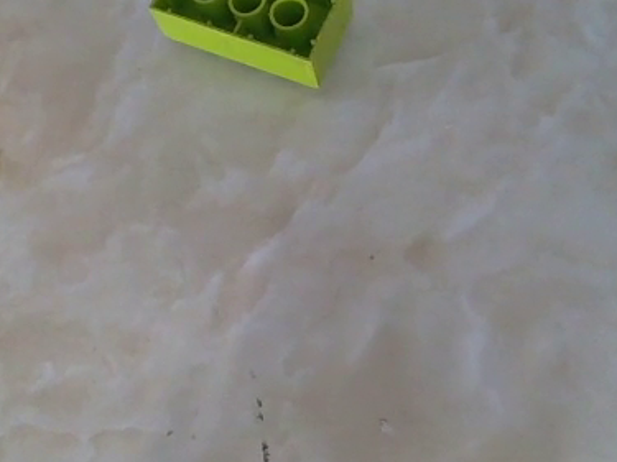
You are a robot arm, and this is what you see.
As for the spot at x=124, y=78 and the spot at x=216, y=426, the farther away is the spot at x=124, y=78.
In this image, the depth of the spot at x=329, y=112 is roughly 235 millimeters.
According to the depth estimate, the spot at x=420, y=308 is 213 millimeters from the camera.
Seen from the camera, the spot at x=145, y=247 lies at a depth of 231 millimeters.
